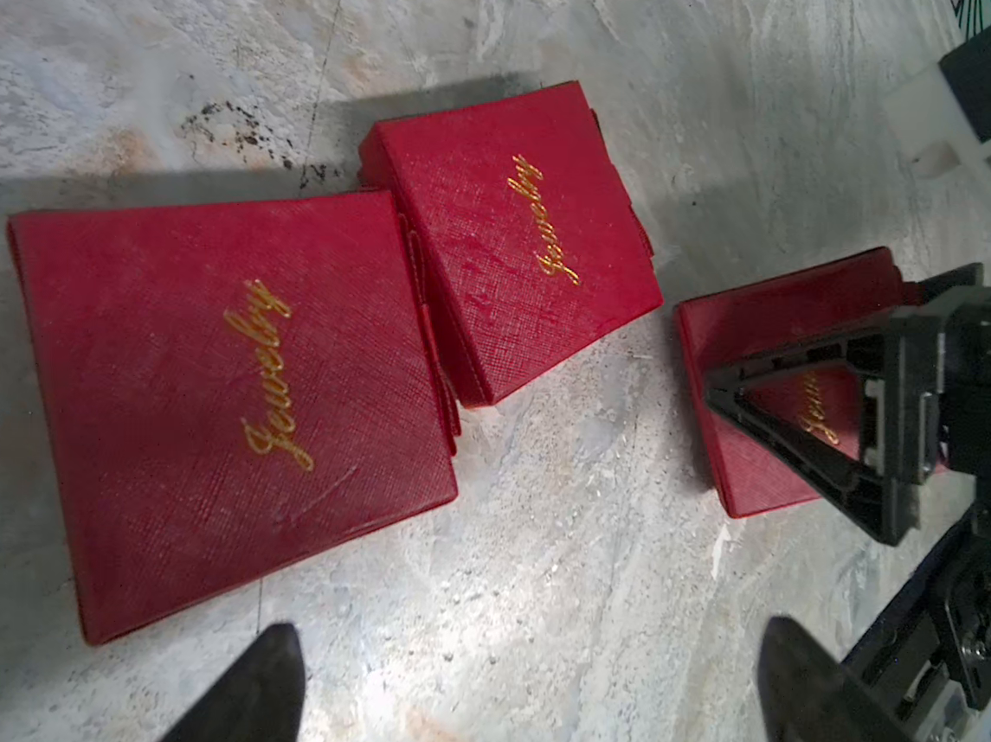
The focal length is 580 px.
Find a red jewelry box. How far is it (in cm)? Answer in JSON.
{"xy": [503, 181], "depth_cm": 19.2}
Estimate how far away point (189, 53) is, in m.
0.18
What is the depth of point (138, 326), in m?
0.13
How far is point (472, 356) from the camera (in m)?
0.17
